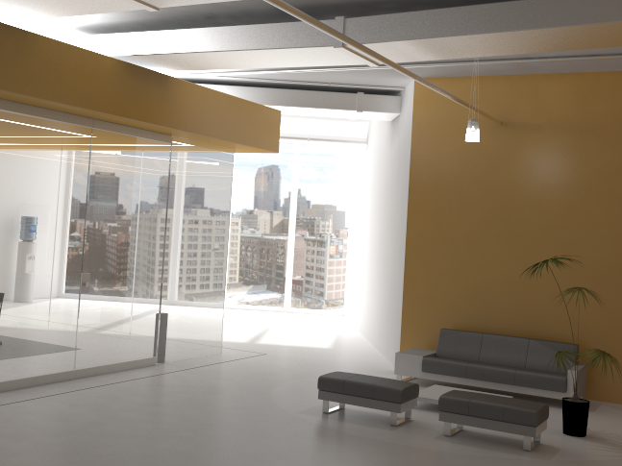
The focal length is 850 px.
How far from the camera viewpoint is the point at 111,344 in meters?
11.2

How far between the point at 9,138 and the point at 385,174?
311 inches

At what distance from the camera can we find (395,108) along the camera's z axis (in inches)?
566

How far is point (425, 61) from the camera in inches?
471

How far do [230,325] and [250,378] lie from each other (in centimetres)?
606

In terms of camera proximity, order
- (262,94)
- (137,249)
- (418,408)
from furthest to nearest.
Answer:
(262,94) → (137,249) → (418,408)

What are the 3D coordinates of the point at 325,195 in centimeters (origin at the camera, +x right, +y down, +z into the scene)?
(35, -94, 2126)

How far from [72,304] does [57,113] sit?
237 centimetres

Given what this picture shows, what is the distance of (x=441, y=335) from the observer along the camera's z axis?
494 inches

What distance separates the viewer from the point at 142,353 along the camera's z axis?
38.8ft

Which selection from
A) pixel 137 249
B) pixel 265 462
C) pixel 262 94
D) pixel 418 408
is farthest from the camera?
pixel 262 94

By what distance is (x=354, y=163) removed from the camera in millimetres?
21014

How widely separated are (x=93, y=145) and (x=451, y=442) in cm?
555

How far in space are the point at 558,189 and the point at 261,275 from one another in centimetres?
1020

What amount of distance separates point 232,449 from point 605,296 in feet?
20.7

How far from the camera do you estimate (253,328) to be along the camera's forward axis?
57.2 feet

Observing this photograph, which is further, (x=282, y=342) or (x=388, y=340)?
(x=282, y=342)

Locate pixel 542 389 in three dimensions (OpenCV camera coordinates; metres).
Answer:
(2.93, 1.98, 11.25)

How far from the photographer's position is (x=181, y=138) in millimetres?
12318

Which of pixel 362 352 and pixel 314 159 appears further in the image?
pixel 314 159

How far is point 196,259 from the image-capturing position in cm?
1287

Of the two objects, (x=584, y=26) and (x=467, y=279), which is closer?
(x=584, y=26)

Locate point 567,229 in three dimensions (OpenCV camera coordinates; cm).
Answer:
(356, -6, 1220)
